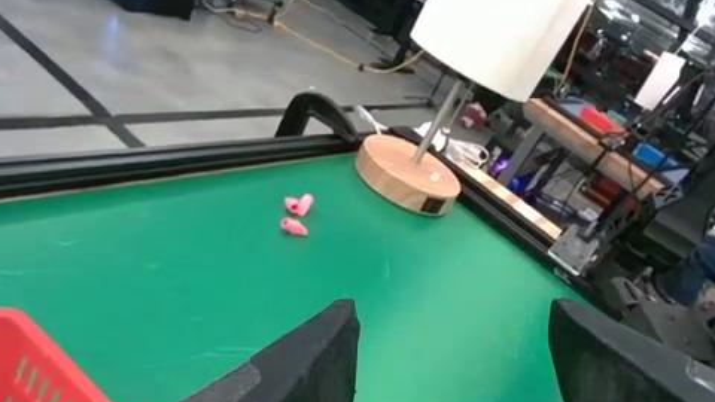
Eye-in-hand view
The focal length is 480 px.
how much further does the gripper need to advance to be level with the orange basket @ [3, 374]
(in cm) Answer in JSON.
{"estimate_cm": 7.2}
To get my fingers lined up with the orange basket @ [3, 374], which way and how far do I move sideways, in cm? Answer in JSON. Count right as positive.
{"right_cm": -18.1}
